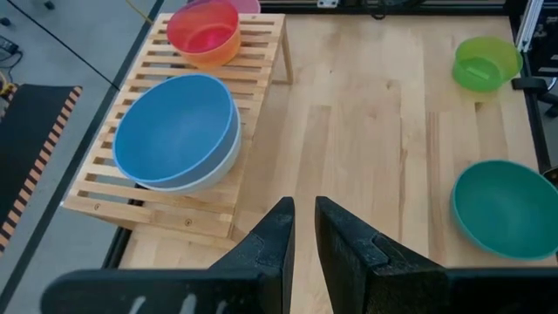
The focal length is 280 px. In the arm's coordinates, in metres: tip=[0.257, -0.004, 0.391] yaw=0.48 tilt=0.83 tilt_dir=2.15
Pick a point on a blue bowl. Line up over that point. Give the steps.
Blue bowl: at (177, 130)
Spot straight below the gripper: (314, 281)
Offset right in the picture ≈ -0.173 m
Offset up in the picture ≈ 0.175 m
Picture right, in the arm's axes = (cos(yaw), sin(yaw)) = (cos(0.48), sin(0.48)) = (0.887, 0.462)
Picture up, in the arm's axes = (-sin(yaw), cos(yaw)) = (-0.462, 0.887)
Move = offset right * picture right + offset up * picture up = -0.173 * (0.887, 0.462) + 0.175 * (-0.462, 0.887) = (-0.234, 0.075) m
Goal = tip + move = (0.257, -0.004) + (-0.234, 0.075) = (0.023, 0.071) m
Distance to move = sqrt((-0.234)^2 + 0.075^2) = 0.246 m
Already lined up (within 0.02 m)? 0.246 >= 0.02, so no
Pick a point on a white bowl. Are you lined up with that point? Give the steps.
White bowl: at (212, 178)
Spot straight below the gripper: (314, 281)
Offset right in the picture ≈ -0.109 m
Offset up in the picture ≈ 0.093 m
Picture right, in the arm's axes = (cos(yaw), sin(yaw)) = (cos(0.48), sin(0.48)) = (0.887, 0.462)
Picture up, in the arm's axes = (-sin(yaw), cos(yaw)) = (-0.462, 0.887)
Move = offset right * picture right + offset up * picture up = -0.109 * (0.887, 0.462) + 0.093 * (-0.462, 0.887) = (-0.140, 0.032) m
Goal = tip + move = (0.257, -0.004) + (-0.140, 0.032) = (0.117, 0.028) m
Distance to move = sqrt((-0.140)^2 + 0.032^2) = 0.144 m
Lined up (within 0.02 m)? 0.144 >= 0.02, so no
